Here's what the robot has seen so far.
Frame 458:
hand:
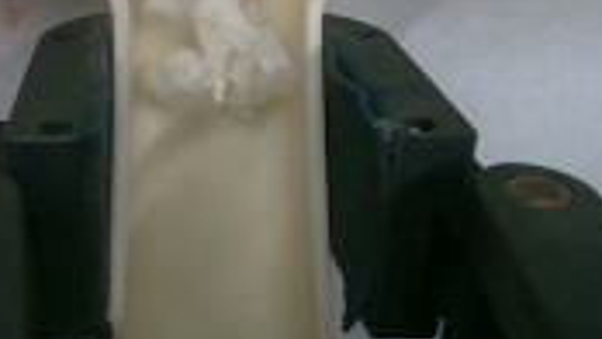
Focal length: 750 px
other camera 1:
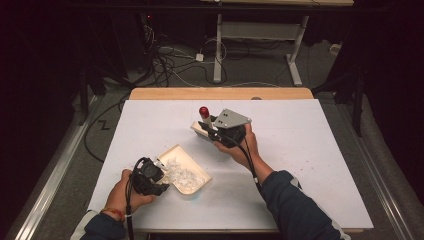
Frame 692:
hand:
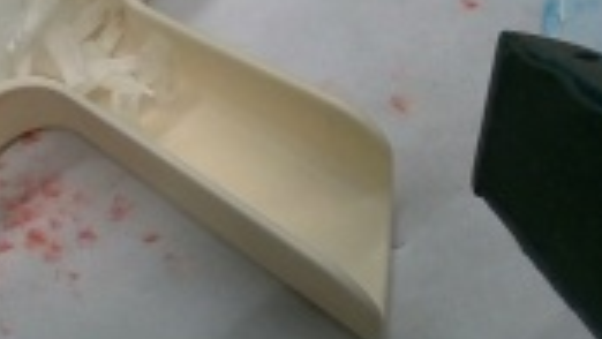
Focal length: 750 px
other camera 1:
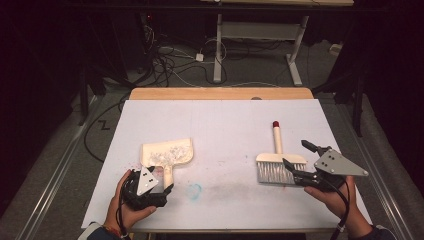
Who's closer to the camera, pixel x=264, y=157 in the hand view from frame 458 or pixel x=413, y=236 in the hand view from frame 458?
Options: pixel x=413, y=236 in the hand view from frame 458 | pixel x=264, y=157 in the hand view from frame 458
pixel x=413, y=236 in the hand view from frame 458
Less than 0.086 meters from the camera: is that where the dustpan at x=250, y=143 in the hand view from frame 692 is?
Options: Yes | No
No
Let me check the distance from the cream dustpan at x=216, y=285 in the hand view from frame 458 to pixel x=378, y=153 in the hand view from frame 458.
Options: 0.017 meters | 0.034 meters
0.034 meters
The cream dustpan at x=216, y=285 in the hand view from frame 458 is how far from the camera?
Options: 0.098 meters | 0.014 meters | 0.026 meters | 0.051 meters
0.098 meters
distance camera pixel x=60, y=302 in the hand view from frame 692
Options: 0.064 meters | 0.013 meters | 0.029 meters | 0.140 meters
0.140 meters
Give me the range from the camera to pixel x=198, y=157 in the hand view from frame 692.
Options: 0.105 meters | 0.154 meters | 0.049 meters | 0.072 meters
0.154 meters
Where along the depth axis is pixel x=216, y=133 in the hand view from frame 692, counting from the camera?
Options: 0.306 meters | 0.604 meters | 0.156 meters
0.156 meters
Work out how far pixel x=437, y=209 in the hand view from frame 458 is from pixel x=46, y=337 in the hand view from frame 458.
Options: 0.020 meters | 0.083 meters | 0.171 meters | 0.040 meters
0.040 meters
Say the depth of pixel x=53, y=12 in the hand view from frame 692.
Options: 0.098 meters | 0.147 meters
0.147 meters
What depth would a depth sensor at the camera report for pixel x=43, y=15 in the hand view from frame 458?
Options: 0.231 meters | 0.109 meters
0.109 meters
